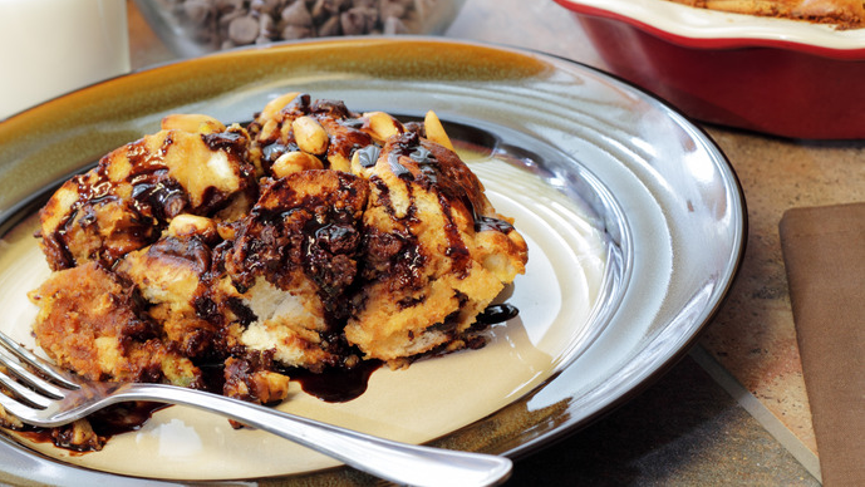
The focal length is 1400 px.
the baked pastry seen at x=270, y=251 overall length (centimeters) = 14.7
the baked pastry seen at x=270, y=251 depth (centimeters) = 40.4
